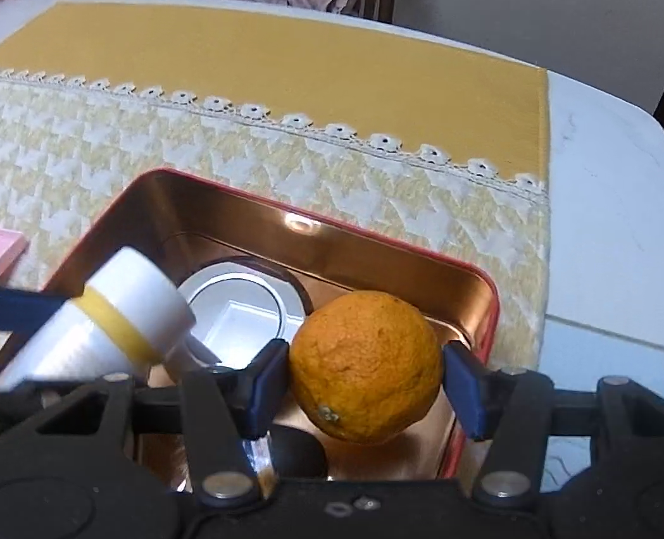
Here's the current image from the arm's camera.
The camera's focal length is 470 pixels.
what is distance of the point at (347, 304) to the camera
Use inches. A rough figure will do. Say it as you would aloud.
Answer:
six inches
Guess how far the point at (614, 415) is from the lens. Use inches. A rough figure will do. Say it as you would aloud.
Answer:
three inches
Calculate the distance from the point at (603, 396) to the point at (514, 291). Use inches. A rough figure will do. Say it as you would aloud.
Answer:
seven inches
